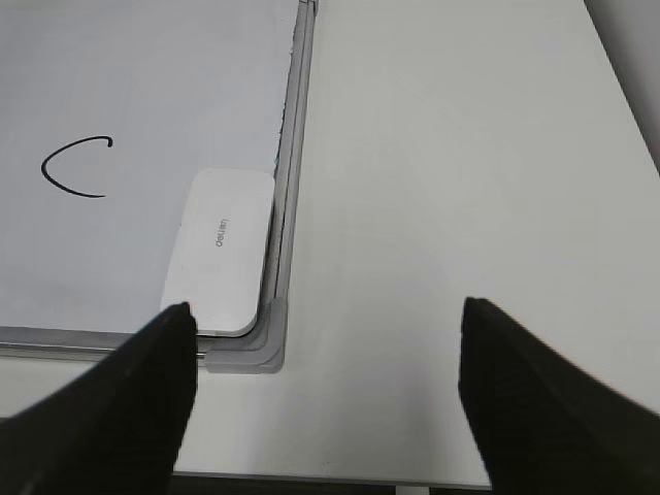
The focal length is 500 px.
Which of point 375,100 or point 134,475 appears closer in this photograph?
point 134,475

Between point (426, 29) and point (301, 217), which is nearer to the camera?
point (301, 217)

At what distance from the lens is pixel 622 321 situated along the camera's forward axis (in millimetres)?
363

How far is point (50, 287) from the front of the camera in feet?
1.164

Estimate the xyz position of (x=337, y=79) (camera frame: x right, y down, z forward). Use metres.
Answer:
(0.005, -0.146, 0.498)

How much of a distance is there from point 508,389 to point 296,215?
1.045ft

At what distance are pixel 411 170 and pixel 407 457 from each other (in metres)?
0.229

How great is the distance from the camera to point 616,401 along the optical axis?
0.258ft

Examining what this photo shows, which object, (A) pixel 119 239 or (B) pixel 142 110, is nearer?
(A) pixel 119 239

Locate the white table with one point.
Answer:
(464, 155)

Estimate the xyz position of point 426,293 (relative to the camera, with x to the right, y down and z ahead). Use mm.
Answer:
(69, 47, 370)

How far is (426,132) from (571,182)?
131 mm

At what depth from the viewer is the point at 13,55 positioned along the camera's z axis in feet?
1.612

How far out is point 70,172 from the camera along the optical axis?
16.30 inches

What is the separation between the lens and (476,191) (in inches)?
16.79

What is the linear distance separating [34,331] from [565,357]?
1.161ft

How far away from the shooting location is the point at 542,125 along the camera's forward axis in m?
0.475

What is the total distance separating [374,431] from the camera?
0.315 metres
